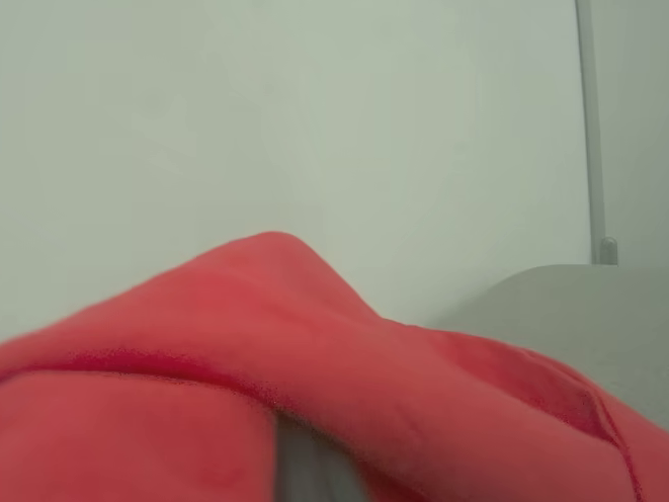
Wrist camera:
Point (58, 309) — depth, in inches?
About 16.7 in
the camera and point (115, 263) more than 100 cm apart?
Nope
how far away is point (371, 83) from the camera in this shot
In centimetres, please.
About 65.2 cm
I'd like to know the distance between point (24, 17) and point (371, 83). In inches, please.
About 16.0 in
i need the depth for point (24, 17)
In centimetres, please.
About 38.8 cm
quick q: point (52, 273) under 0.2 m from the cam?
Nope
